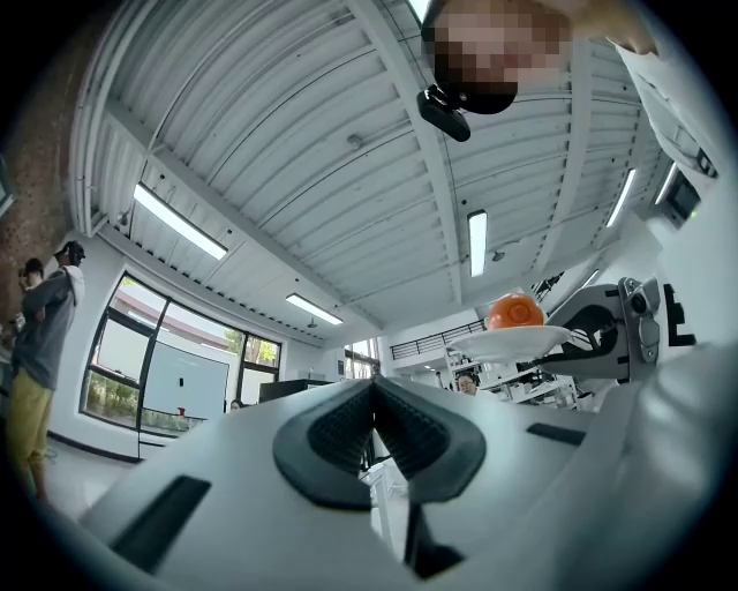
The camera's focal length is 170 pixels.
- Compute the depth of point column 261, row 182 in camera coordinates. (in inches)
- Approx. 52.3 in
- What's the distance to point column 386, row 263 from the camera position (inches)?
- Approx. 99.4 in
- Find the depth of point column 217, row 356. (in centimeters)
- Approx. 266.3 cm
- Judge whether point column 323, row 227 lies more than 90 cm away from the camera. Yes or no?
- Yes
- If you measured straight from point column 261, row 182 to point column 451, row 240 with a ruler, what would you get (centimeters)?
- Approx. 218.4 cm
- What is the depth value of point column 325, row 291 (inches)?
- Approx. 104.3 in
